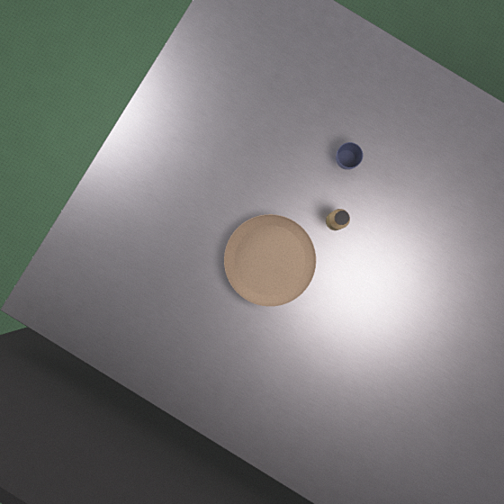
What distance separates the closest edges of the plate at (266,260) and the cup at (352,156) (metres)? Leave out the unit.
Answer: 0.159
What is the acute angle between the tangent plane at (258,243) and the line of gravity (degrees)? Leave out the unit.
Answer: 90
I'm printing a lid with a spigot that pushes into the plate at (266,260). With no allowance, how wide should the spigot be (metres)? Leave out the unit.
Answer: 0.203
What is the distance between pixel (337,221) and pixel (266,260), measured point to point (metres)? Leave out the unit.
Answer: 0.186
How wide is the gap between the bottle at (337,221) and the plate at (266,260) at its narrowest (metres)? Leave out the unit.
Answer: 0.050
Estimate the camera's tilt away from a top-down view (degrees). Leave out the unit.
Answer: 1
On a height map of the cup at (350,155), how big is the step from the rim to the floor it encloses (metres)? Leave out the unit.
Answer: 0.043
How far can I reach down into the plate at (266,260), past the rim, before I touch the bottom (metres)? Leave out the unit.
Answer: 0.021
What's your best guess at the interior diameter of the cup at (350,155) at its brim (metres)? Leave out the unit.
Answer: 0.054
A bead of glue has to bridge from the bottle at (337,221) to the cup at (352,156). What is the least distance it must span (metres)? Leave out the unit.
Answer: 0.093
